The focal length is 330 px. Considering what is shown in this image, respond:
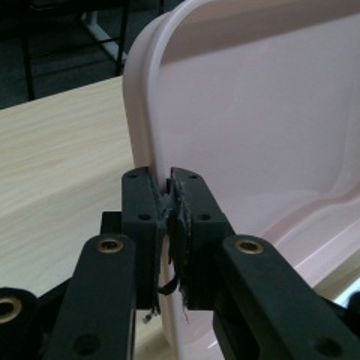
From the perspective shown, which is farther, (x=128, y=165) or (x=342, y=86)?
(x=128, y=165)

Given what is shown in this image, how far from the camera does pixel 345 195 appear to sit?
0.258m

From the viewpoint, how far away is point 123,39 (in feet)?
4.459

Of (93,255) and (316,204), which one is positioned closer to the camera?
(93,255)

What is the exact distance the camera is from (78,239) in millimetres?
315

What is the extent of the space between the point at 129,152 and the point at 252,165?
235mm

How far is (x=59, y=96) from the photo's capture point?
1.433 feet

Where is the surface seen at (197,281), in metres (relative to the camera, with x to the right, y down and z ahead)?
(0.004, 0.026, 0.083)

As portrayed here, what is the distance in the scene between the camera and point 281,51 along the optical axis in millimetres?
186

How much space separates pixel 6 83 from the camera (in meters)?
1.316

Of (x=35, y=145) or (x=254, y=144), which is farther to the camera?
(x=35, y=145)

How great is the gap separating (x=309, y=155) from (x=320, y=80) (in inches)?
1.82

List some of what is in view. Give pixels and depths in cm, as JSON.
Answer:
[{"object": "lid", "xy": [278, 128], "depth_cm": 19.9}]

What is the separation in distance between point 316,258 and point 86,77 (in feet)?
4.670

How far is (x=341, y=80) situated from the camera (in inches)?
8.55

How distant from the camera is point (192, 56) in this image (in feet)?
0.477

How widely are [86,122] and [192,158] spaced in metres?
0.291

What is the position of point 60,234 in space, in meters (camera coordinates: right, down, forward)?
(-0.119, 0.055, 0.313)
